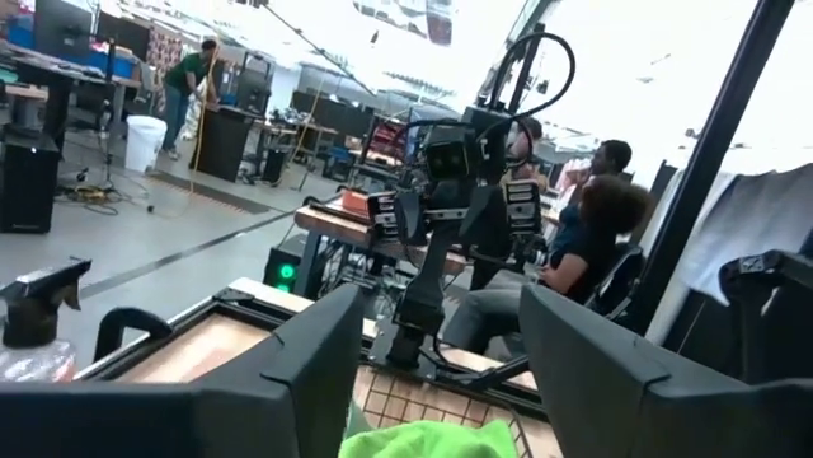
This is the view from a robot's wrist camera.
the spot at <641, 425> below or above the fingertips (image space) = Below.
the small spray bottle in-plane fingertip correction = 314 millimetres left, 154 millimetres down.
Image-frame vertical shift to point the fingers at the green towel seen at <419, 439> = Down.
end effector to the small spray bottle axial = 180 millimetres.
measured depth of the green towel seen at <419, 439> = 430 millimetres.
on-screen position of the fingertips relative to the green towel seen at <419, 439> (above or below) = Above.
